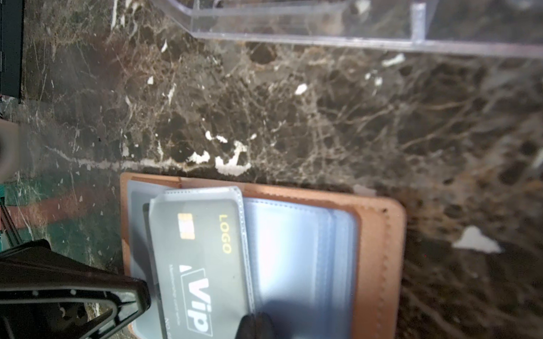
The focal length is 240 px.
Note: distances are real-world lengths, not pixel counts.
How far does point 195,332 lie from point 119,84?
0.511ft

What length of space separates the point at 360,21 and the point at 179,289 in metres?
0.118

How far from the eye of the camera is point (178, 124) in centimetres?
12.8

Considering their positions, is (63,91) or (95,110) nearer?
(95,110)

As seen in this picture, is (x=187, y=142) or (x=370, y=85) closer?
(x=370, y=85)

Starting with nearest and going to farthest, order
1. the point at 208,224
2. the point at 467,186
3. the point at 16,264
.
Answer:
the point at 467,186 < the point at 208,224 < the point at 16,264

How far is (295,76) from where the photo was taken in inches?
3.59

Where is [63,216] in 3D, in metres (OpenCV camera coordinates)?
(-0.224, 0.047, 0.236)

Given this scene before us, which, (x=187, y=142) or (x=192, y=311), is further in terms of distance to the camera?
(x=187, y=142)

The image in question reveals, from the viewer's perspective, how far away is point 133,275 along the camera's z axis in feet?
0.461

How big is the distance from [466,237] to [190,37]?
0.133m

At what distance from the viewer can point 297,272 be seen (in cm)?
8.1

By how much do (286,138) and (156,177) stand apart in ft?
0.271

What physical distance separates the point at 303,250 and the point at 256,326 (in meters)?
0.031

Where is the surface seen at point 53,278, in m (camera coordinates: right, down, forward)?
(-0.109, 0.051, 0.107)

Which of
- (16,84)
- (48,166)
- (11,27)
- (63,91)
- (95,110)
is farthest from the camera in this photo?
(16,84)

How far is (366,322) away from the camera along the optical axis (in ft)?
0.236

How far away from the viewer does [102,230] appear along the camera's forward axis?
183mm

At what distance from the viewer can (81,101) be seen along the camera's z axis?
199mm

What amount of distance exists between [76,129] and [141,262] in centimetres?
15.1

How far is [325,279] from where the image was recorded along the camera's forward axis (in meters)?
0.076

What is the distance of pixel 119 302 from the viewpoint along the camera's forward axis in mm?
113

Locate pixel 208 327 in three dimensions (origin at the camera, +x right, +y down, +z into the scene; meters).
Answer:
(-0.027, 0.064, 0.097)
